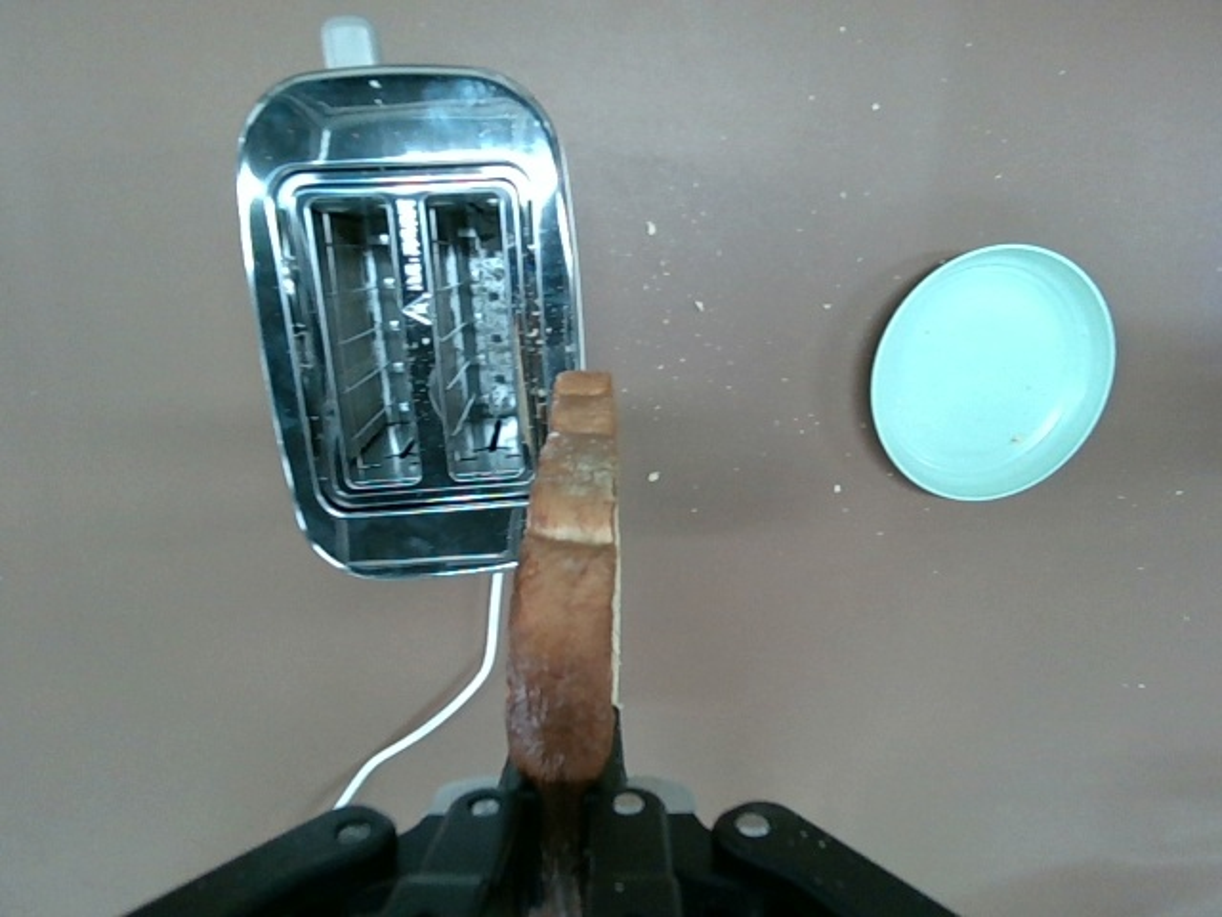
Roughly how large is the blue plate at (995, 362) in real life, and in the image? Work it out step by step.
Physical size ≈ 19.9 cm
Edges: (898, 467), (1089, 277)
Size in pixels = sqrt((1089 - 898)^2 + (467 - 277)^2) = 269 px
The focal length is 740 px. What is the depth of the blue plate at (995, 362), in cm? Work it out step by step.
Distance = focal length * physical size / size in pixels = 740 * 19.9 / 269 = 54.7 cm
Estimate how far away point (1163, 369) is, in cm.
60.3
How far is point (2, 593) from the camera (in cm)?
55.5
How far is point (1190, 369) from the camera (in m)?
0.605
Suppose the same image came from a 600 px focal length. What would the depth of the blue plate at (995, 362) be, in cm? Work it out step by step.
Distance = focal length * physical size / size in pixels = 600 * 19.9 / 269 = 44.4 cm
